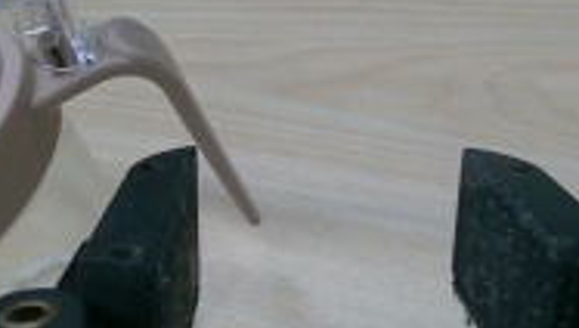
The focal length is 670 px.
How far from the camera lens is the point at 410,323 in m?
0.176

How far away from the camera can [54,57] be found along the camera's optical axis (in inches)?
5.09

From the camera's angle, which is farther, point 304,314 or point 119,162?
point 119,162

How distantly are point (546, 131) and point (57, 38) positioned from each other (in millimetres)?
149

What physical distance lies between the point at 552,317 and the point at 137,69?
0.304ft

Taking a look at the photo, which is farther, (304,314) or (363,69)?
(363,69)

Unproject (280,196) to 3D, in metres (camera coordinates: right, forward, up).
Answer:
(-0.003, 0.219, -0.011)

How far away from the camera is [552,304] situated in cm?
7.5

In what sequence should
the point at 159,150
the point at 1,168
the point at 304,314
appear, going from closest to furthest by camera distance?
1. the point at 1,168
2. the point at 304,314
3. the point at 159,150

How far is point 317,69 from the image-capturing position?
0.259 m

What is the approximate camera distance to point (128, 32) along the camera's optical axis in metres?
0.140

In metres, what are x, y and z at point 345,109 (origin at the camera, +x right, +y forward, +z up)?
(0.020, 0.240, 0.019)

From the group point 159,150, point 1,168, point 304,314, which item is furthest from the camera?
point 159,150

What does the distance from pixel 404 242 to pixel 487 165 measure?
0.100 m

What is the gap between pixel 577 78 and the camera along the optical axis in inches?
8.73

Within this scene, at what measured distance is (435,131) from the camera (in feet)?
0.725

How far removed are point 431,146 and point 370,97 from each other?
34mm

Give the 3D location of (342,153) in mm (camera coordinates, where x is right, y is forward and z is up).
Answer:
(17, 225, 4)

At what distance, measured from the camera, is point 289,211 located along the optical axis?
21.3cm

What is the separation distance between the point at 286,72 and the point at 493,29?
3.11 inches

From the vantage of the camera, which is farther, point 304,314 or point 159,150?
point 159,150

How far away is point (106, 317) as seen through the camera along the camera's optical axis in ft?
0.244

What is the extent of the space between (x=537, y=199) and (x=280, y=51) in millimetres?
197
